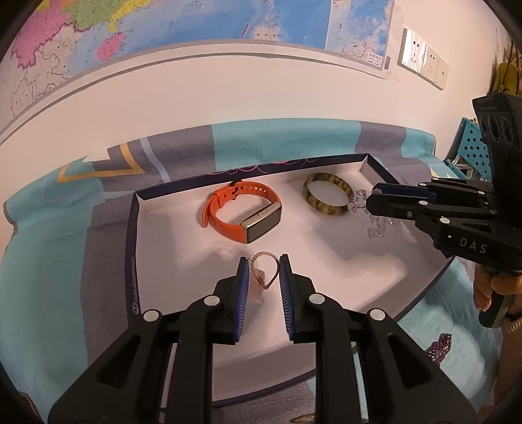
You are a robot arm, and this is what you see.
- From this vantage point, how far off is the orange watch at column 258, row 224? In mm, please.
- I'd estimate 165 mm.
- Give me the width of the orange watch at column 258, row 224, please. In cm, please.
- The orange watch at column 258, row 224: about 6.7 cm.
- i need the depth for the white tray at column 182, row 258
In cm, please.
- Depth: 15.8 cm.
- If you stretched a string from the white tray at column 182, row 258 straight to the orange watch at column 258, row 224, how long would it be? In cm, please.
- About 7.2 cm apart.
